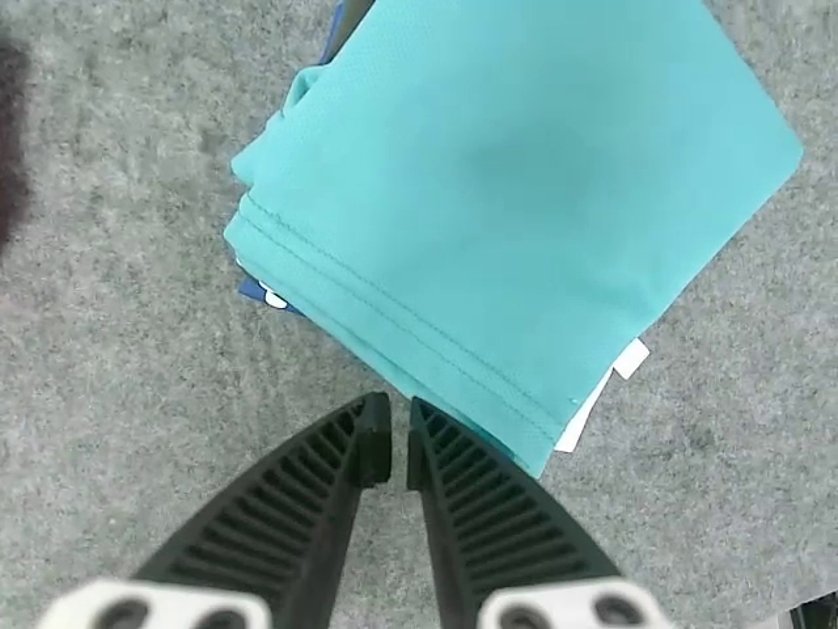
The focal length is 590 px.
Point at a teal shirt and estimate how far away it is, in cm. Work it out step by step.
Location: (523, 211)
Edges: (353, 34), (671, 303)
Span in pixels = √((671 - 353)² + (303 - 34)²) = 417 px
Physical span ≈ 14.0 cm
Depth = focal length · physical span / span in pixels = 590 · 14.0 / 417 = 19.8 cm
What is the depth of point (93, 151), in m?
0.249
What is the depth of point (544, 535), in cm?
9.4
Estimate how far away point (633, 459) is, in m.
0.297
